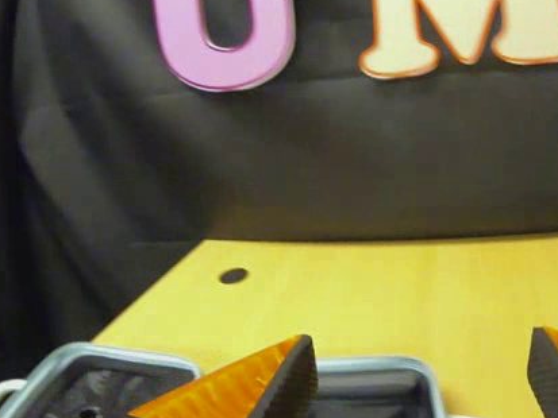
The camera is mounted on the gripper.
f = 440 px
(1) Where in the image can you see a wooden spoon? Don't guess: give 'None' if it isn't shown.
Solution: None
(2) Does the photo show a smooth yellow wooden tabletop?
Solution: yes
